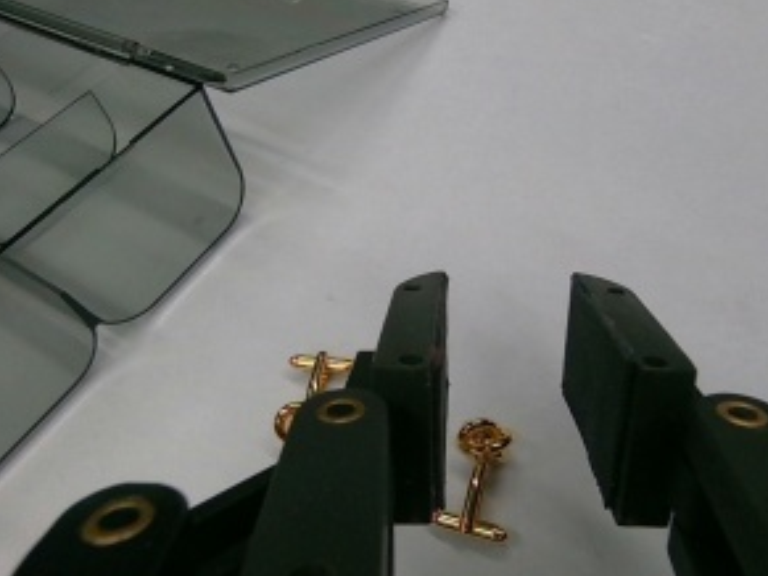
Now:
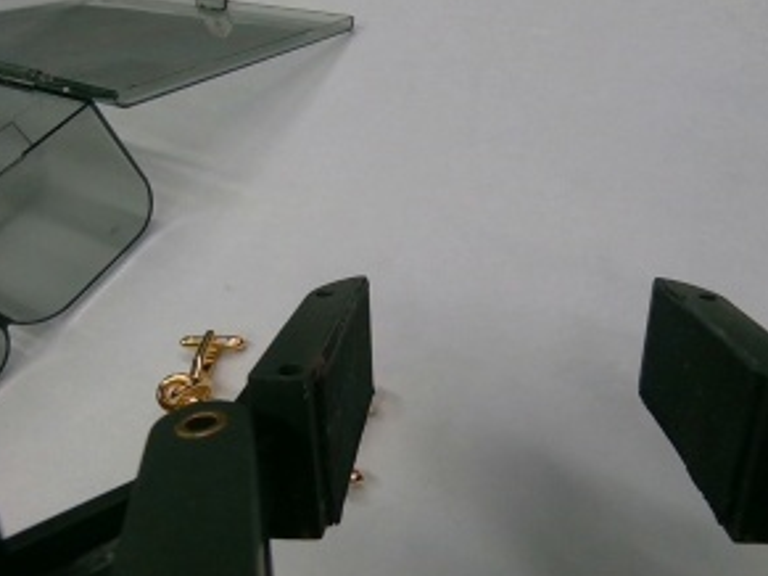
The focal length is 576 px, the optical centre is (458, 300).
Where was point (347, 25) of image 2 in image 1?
[440, 8]
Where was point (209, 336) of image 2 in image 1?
[322, 358]
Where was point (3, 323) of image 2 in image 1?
[93, 323]
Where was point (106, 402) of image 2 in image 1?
[205, 420]
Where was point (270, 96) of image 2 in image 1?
[361, 82]
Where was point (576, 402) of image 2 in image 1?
hidden
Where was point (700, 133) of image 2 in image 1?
out of view
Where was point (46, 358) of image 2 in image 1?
[133, 361]
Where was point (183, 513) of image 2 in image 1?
on the gripper
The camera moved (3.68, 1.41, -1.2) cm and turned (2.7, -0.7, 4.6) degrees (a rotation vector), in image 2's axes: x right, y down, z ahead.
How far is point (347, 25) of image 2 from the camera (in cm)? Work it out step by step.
In image 1: (440, 8)
Lens distortion: small
Without the rotation = (440, 8) rotated by (-2.7, 0.7, -4.6) degrees = (426, 43)
Shift in x = 426 - 347 = 79 px
Pixels from centre = 426 - 458 = -32 px
Depth = (focal length × move right - pixels from centre × move ahead) / shift = (576 × 3.68 - (-32) × (-1.2)) / 79 = (2119.68 - 38.4) / 79 = 2081.28 / 79 = 26.3 cm
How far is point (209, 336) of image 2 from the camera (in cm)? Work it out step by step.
In image 1: (322, 358)
Lens distortion: small
Without the rotation = (322, 358) rotated by (-2.7, 0.7, -4.6) degrees = (335, 396)
Shift in x = 335 - 209 = 126 px
Pixels from centre = 335 - 458 = -123 px
Depth = (focal length × move right - pixels from centre × move ahead) / shift = (576 × 3.68 - (-123) × (-1.2)) / 126 = (2119.68 - 147.6) / 126 = 1972.08 / 126 = 15.7 cm
